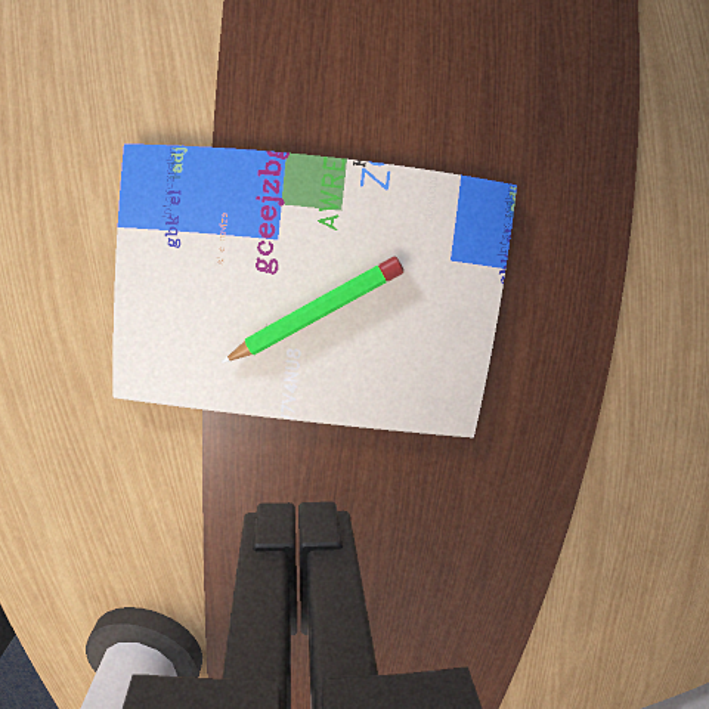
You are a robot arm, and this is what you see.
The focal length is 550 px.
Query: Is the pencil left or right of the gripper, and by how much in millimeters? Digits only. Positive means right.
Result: +13
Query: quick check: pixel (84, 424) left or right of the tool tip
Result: left
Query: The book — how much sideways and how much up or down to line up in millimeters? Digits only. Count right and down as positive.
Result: -3, -49
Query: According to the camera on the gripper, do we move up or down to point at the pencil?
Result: up
